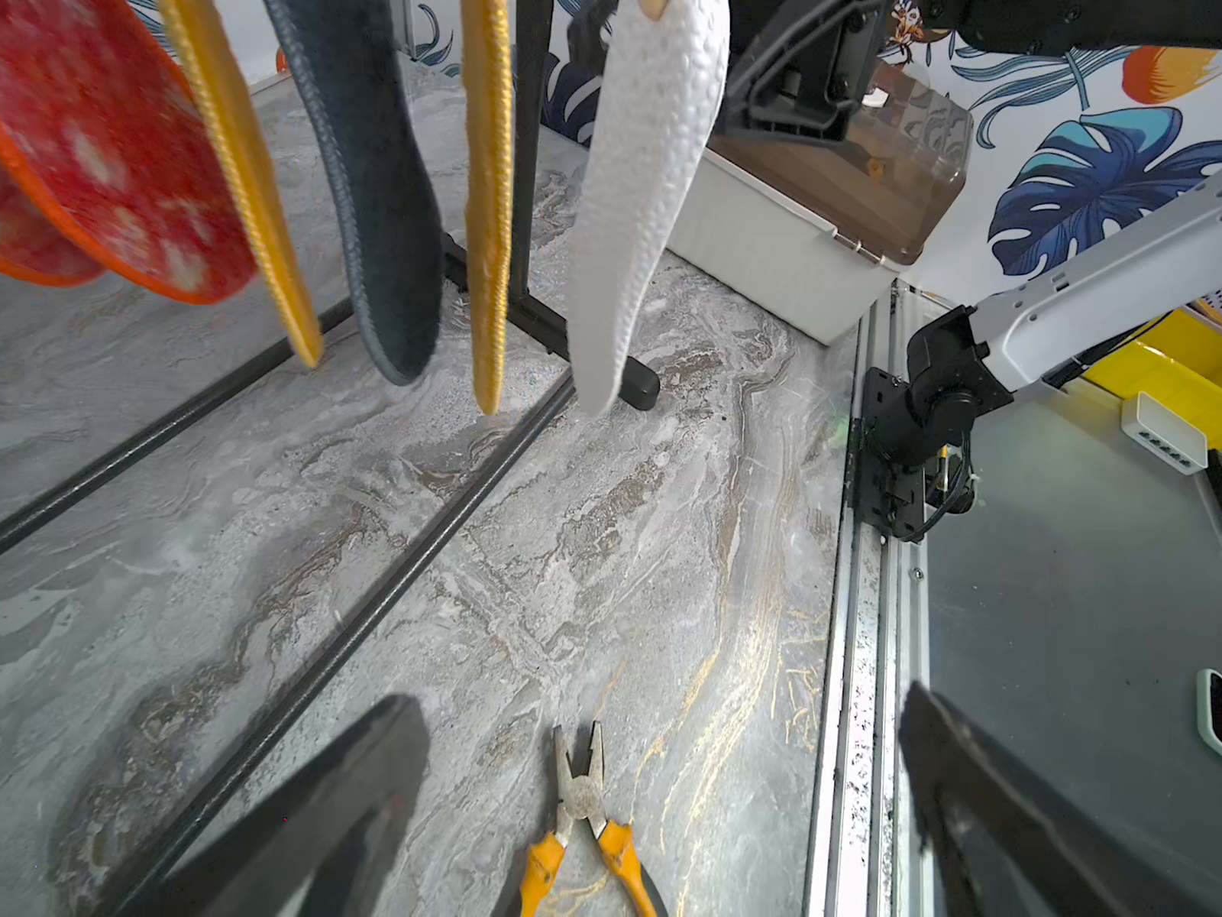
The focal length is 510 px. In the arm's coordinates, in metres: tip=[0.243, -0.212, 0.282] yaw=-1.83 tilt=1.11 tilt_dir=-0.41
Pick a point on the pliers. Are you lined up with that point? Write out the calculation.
Pliers: at (580, 803)
Going straight down, the gripper lands at: (540, 795)
Offset right in the image ≈ 0.022 m
Offset up in the image ≈ -0.005 m
Image right, in the arm's axes = (cos(yaw), sin(yaw)) = (cos(-1.83), sin(-1.83)) = (-0.256, -0.967)
Image up, in the arm's axes = (-sin(yaw), cos(yaw)) = (0.967, -0.256)
Move = offset right × image right + offset up × image up = 0.022 × (-0.256, -0.967) + (-0.005) × (0.967, -0.256) = (-0.010, -0.020) m
New position = tip + move = (0.243, -0.212) + (-0.010, -0.020) = (0.233, -0.232) m
Length of the move = √((-0.010)² + (-0.020)²) = 0.022 m
Lined up (within 0.02 m)? 0.022 ≥ 0.02, so no
